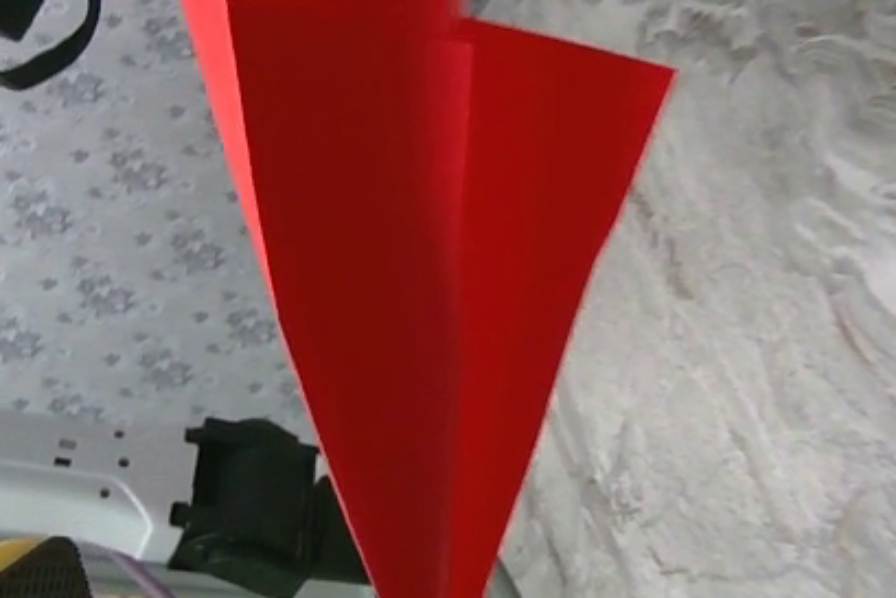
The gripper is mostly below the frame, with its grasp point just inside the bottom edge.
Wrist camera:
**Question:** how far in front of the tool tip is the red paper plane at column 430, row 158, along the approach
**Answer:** Close to 0.6 inches.

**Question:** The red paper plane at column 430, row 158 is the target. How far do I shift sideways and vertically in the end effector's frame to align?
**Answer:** You'd move 0.3 inches to the left and 1.7 inches up.

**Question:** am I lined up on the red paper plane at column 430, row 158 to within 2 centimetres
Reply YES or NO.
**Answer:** NO

